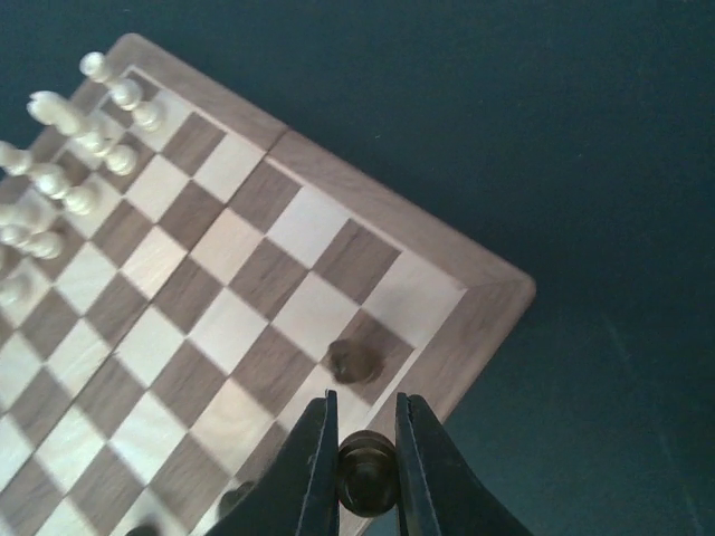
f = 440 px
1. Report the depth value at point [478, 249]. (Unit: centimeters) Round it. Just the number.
19
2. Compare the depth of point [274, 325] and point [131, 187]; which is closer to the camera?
point [274, 325]
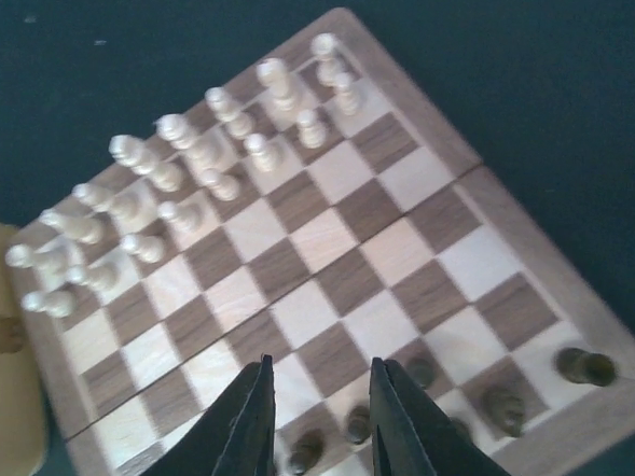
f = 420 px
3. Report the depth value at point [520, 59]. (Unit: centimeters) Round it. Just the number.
27
